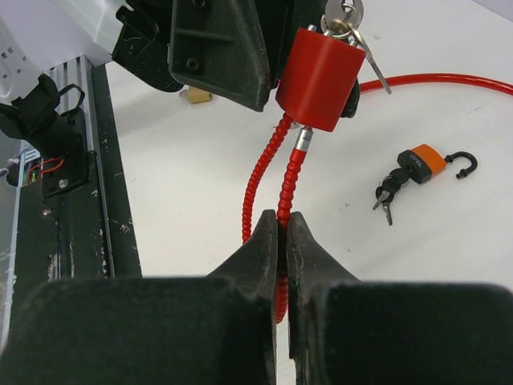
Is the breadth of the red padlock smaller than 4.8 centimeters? yes
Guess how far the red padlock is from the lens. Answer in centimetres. ~12 centimeters
